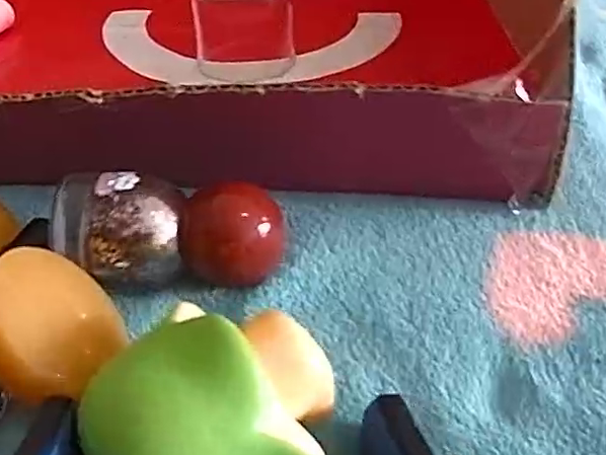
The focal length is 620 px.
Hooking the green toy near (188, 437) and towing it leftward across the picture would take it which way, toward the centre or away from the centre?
Away from the centre.
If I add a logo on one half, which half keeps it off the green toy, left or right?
Right.
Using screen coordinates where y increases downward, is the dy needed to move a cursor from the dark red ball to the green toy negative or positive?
Positive.
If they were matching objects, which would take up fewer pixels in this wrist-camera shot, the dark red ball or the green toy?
The dark red ball.
